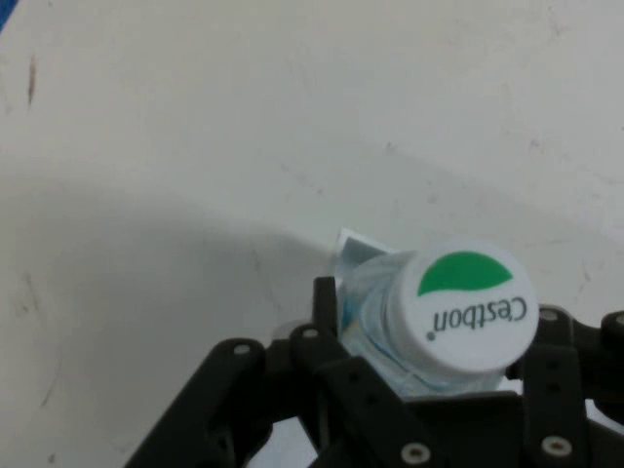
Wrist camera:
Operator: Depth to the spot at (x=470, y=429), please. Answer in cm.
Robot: 10.9 cm
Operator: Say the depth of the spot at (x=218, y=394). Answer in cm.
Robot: 11.9 cm
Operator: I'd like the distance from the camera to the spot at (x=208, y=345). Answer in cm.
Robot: 29.5 cm
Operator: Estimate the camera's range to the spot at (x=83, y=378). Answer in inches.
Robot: 11.4 in
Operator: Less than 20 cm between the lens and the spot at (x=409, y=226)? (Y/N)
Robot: N
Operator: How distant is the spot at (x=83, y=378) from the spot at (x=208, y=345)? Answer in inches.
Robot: 2.4 in
